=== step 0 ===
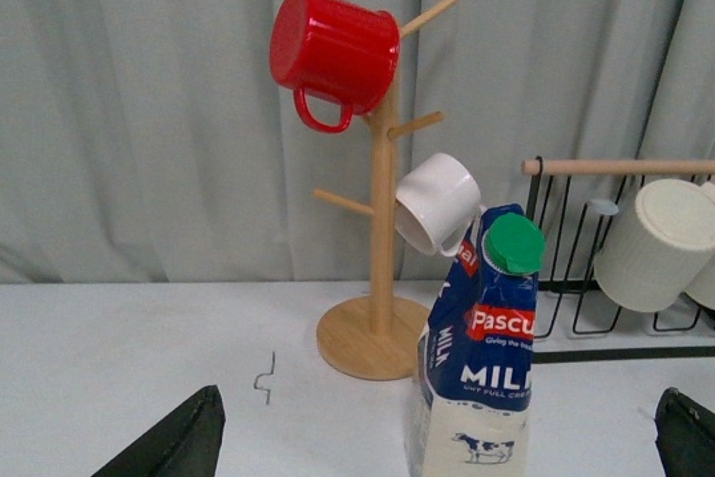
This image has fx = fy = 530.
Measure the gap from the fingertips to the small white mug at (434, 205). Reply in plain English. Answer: Measured at the fingertips, my distance to the small white mug at (434, 205) is 36.5 centimeters.
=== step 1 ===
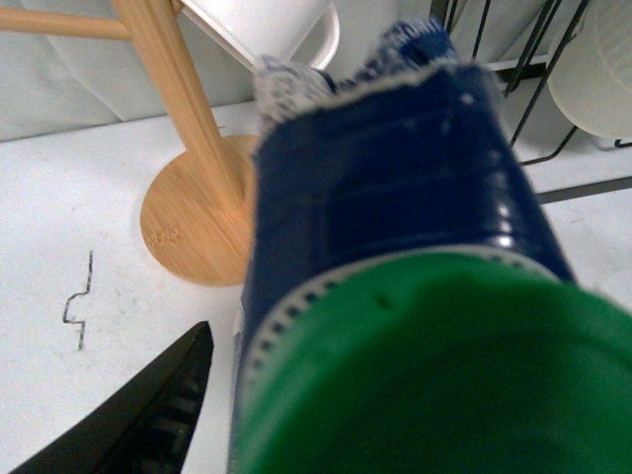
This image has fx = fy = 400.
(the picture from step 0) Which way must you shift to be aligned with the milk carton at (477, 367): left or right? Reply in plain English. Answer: Aligning the TCP with the milk carton at (477, 367) requires a shift to the right.
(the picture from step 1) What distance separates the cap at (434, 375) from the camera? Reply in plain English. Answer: The camera is separated from the cap at (434, 375) by 7.8 centimeters.
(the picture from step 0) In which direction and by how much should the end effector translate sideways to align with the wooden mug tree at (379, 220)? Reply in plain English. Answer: Centering the tool tip on the wooden mug tree at (379, 220) calls for a sideways translation of 1.0 centimeters left.
